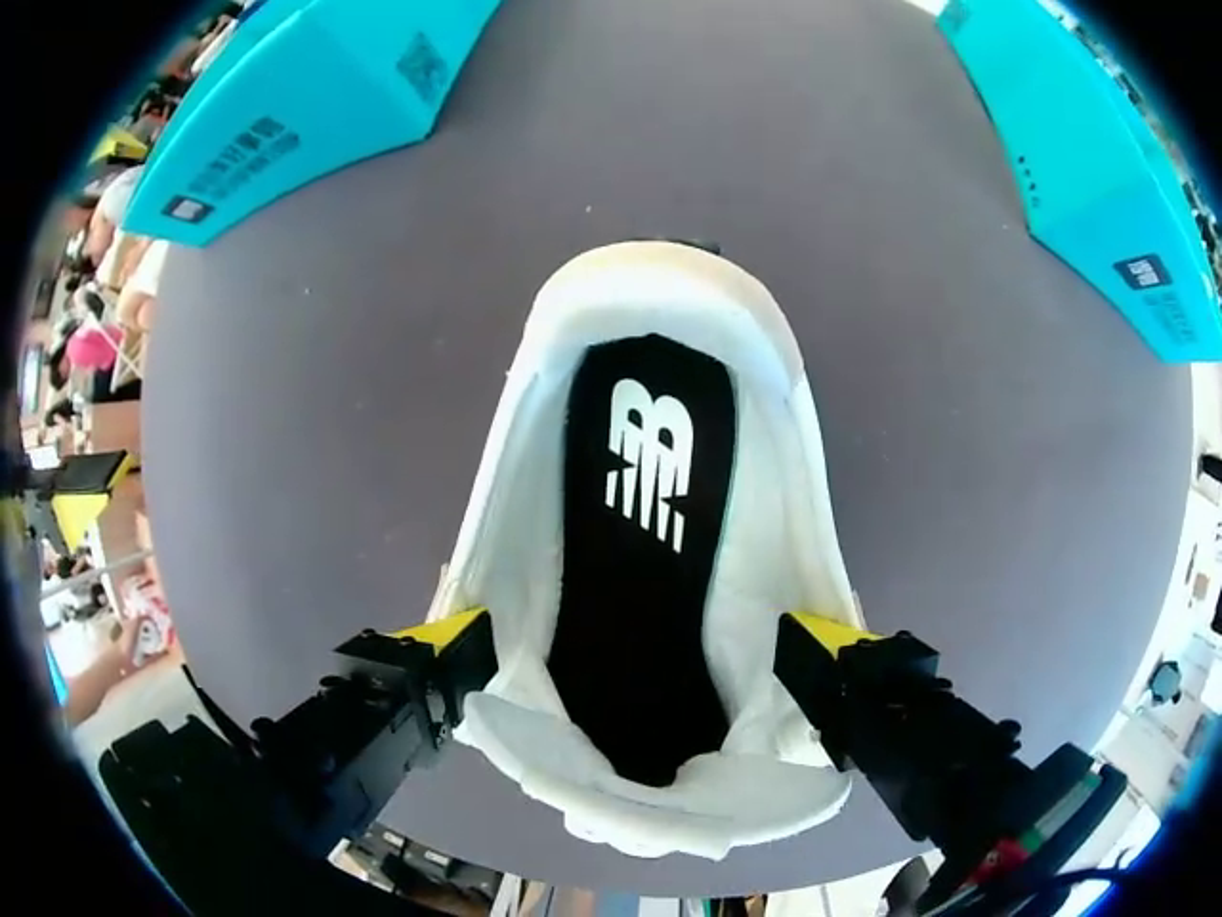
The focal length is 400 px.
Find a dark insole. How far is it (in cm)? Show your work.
Location: (644, 553)
Edge pixels: (563, 557), (712, 562)
Apparent size = √((712 - 563)² + (562 - 557)²) = 149 px
Real size ≈ 5.3 cm
Depth = focal length × real size / apparent size = 400 × 5.3 / 149 = 14.2 cm
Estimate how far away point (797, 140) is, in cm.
15.0
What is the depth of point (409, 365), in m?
0.18
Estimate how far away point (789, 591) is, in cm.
10.7
